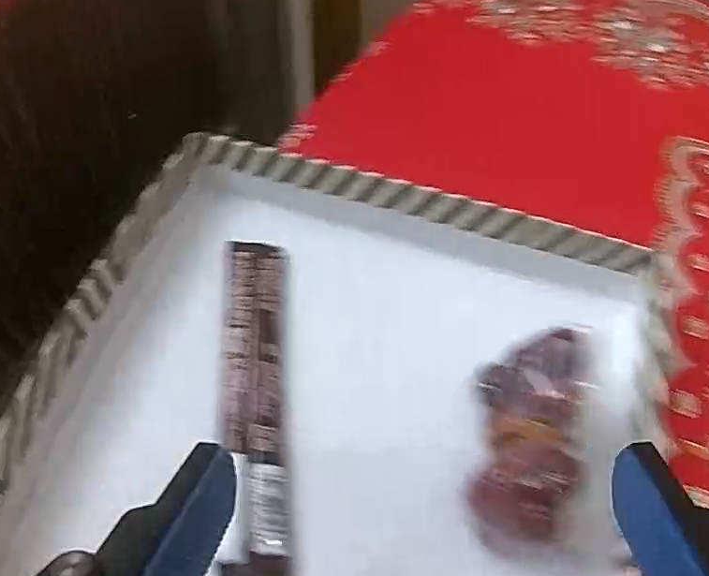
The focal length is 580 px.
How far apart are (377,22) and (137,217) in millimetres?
595

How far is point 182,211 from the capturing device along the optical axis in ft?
0.874

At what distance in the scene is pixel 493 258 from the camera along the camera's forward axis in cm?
25.6

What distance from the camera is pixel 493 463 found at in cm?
17.2

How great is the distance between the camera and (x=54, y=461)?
0.663 ft

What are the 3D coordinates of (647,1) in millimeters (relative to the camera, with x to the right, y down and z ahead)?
(279, -287, 463)

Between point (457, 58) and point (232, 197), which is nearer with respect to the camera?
point (232, 197)

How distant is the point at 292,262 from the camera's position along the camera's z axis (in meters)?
0.264

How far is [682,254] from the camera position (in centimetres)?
27.4

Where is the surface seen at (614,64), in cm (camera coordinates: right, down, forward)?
(19.4, -17.3, 38.4)

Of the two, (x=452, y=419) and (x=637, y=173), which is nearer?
(x=452, y=419)

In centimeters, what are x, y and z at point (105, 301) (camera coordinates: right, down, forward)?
(-10.6, 0.5, 22.9)

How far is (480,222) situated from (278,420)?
119 millimetres

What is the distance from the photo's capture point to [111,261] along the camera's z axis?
0.227 m

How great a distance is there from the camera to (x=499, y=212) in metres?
0.237

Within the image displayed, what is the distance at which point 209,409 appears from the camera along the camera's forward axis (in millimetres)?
222

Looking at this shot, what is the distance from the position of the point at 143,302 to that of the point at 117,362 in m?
0.030

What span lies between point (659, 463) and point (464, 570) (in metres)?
0.115

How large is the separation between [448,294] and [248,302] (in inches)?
3.44

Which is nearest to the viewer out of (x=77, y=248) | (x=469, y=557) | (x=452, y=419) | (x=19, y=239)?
(x=469, y=557)

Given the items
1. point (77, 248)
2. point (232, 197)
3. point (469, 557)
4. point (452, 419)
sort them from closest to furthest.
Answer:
point (469, 557)
point (452, 419)
point (232, 197)
point (77, 248)

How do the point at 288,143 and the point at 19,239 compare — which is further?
the point at 19,239
